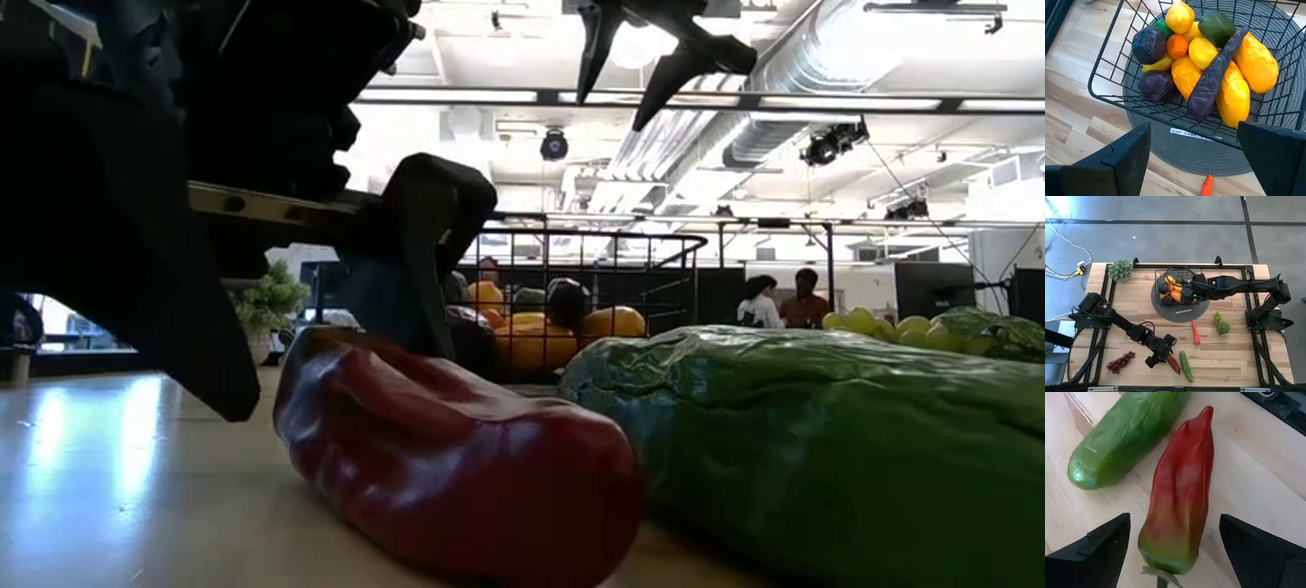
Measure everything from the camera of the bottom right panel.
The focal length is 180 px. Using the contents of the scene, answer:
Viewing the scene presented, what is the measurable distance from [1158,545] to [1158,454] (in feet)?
0.277

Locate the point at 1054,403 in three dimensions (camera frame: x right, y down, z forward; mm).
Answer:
(-127, -91, 175)

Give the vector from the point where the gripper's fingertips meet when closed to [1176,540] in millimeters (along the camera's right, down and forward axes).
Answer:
(-1, 5, -22)

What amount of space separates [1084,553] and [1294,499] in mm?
142

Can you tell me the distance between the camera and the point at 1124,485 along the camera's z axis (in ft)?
0.452

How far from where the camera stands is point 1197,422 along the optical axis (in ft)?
0.433

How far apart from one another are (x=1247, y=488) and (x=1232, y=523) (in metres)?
0.055

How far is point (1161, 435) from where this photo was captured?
148mm

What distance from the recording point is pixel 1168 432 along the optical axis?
15.7cm

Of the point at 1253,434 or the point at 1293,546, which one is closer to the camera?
the point at 1293,546

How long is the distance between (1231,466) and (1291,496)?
0.156 ft

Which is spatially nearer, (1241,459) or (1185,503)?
(1185,503)

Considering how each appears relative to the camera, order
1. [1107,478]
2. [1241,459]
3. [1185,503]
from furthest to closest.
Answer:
[1241,459] > [1107,478] > [1185,503]

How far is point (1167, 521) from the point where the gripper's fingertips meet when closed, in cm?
1.9

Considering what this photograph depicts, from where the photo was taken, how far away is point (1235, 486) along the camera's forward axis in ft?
0.454

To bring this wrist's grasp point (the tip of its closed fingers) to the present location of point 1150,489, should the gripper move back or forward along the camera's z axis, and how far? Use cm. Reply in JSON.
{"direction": "forward", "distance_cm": 2.7}

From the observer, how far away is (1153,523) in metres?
0.094

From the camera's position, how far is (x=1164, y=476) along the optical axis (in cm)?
10.9

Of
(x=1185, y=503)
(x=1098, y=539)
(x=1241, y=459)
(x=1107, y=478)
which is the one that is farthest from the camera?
(x=1241, y=459)

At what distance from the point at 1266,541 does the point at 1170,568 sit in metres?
0.047

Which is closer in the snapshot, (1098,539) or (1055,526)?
(1098,539)

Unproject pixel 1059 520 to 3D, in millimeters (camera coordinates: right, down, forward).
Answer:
(-88, 23, 126)

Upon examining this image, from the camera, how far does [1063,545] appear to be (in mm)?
119

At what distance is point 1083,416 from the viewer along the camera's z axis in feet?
0.550

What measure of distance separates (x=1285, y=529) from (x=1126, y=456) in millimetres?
123

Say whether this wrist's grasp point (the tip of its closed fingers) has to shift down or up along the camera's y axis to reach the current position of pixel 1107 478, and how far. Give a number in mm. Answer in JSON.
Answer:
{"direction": "up", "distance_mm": 28}

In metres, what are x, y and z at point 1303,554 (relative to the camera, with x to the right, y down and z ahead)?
(0.044, 0.022, 0.064)
